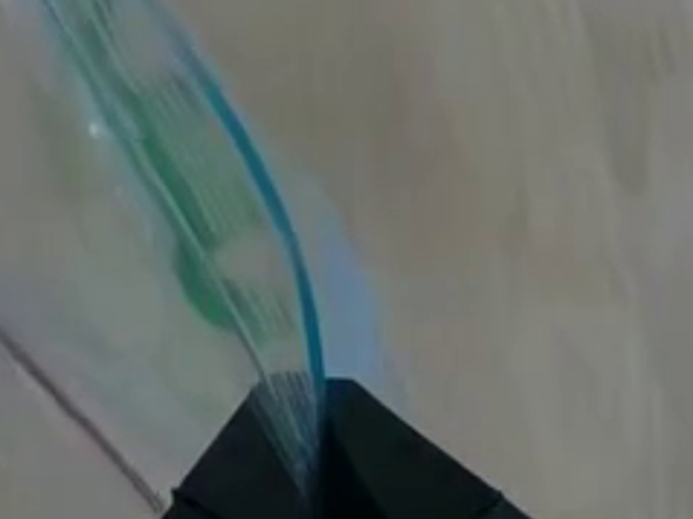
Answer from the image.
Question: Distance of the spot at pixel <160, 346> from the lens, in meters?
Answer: ~0.290 meters

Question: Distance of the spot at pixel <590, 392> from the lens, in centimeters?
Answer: ~31.0 centimeters

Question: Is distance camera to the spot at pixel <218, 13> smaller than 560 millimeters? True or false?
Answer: True

